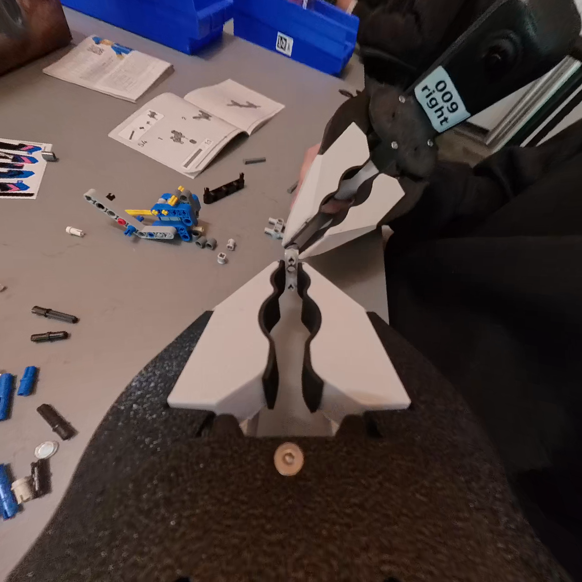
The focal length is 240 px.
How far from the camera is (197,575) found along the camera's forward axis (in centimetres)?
3.7

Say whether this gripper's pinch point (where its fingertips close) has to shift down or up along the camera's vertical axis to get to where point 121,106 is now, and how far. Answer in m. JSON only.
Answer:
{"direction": "up", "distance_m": 0.210}

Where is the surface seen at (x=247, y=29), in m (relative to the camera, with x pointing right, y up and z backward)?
(-0.107, 0.638, -0.595)

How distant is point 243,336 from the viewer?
0.279 feet

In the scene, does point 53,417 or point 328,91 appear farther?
point 328,91

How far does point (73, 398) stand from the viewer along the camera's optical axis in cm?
14.0

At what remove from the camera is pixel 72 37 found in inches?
13.88

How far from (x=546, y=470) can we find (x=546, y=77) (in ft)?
13.10

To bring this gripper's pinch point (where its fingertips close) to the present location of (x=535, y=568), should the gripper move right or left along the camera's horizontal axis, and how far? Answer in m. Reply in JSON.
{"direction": "right", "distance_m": 0.040}

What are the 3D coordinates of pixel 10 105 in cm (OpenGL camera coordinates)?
(-28.6, 18.9, -24.9)

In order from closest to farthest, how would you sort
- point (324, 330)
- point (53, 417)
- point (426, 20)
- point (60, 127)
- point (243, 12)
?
1. point (324, 330)
2. point (53, 417)
3. point (60, 127)
4. point (243, 12)
5. point (426, 20)

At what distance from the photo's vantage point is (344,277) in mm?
246

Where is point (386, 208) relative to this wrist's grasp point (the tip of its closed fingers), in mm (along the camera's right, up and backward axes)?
(69, 46, -25)

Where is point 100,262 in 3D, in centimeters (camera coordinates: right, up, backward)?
(-14.6, 2.2, -18.7)

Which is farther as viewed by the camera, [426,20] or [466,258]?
[426,20]

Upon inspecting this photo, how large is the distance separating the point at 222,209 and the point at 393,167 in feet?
0.54

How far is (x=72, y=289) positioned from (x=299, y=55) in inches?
29.52

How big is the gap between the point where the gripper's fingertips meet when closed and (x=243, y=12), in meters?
0.77

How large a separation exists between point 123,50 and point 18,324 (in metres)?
0.42

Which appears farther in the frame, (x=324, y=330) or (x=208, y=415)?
(x=324, y=330)

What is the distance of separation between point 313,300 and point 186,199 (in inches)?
6.03

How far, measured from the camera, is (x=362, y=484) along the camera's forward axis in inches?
1.82

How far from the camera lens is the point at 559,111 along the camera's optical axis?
66.0 cm

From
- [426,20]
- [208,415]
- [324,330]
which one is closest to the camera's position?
[208,415]

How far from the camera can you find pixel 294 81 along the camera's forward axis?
49.1 centimetres

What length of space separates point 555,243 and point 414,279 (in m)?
0.11

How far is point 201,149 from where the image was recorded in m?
0.28
